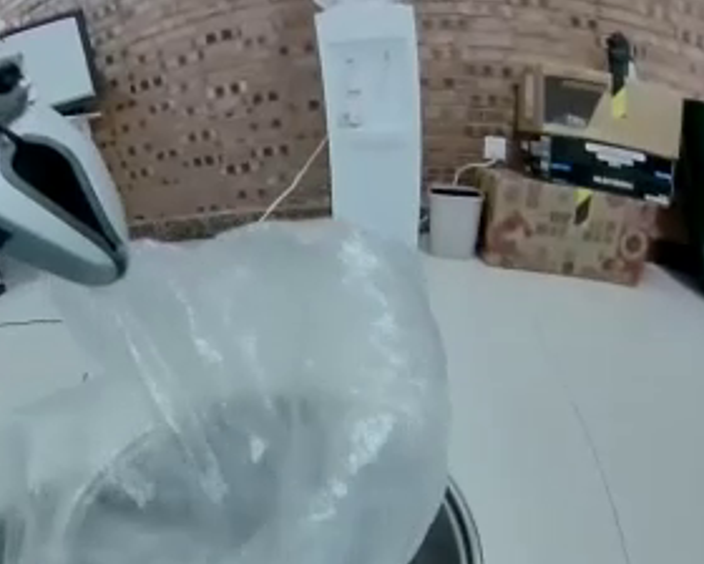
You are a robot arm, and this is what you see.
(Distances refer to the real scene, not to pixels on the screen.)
distance from pixel 504,157 to pixel 373,200 is roughly 0.7 m
Measured from the camera, pixel 373,200 is 1.4 m away.
From where the picture was taken, pixel 484,464 is about 0.6 m away.
Pixel 481,248 has a depth from the camera of 1.5 m.
